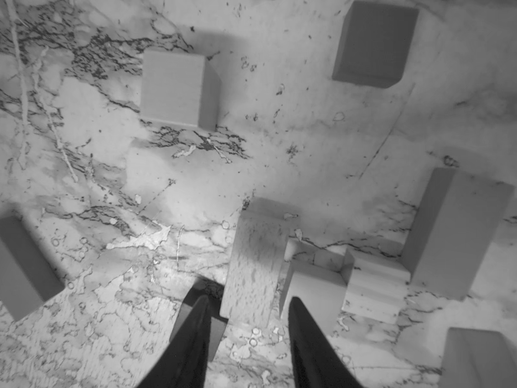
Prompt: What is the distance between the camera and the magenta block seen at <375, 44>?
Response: It's 101 millimetres away.

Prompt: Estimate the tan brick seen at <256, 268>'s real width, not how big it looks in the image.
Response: I'd put it at 29 millimetres.

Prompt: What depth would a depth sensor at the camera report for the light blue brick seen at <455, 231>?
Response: Roughly 108 millimetres from the viewpoint.

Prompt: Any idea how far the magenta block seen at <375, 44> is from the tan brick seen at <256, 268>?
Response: Roughly 122 millimetres.

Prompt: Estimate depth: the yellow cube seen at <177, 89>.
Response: Looks like 100 millimetres.

